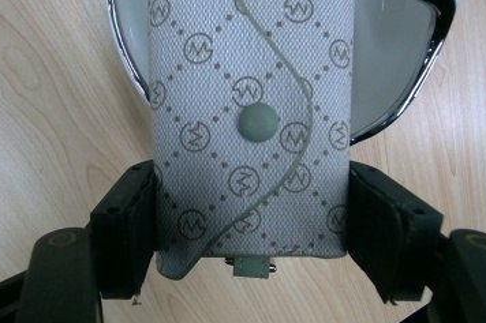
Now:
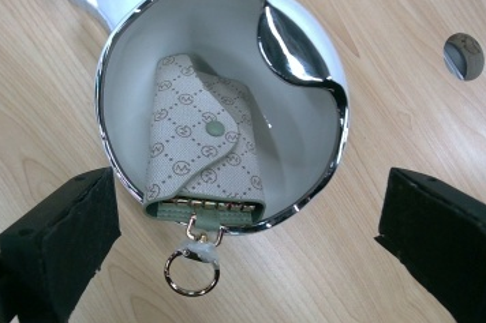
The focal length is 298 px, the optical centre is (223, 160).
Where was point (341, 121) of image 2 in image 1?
[426, 61]
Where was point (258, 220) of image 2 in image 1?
moved
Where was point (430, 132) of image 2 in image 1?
[456, 94]
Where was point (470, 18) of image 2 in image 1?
out of view
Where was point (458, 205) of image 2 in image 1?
on the gripper
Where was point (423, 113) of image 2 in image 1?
[459, 71]
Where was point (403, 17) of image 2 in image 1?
out of view
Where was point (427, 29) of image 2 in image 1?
out of view
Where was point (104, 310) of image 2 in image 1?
[78, 210]
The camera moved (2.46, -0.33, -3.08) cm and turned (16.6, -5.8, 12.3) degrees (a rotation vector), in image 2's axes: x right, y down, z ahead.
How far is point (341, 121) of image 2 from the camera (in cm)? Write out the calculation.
In image 1: (426, 61)
Lens distortion: small
With the camera's turn undone = (426, 61) rotated by (-16.6, 5.8, -12.3) degrees = (439, 103)
Parallax in x = 439 - 341 = 98 px
Pixels from centre = 439 - 223 = 216 px
Depth = (focal length * move right - pixels from centre * move ahead) / parallax = (298 * 2.46 - 216 * (-3.08)) / 98 = (733.08 - (-665.28)) / 98 = 1398.36 / 98 = 14.3 cm
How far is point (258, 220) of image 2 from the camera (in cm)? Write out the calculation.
In image 1: it moved, so can't triangulate
Depth: about 15.2 cm
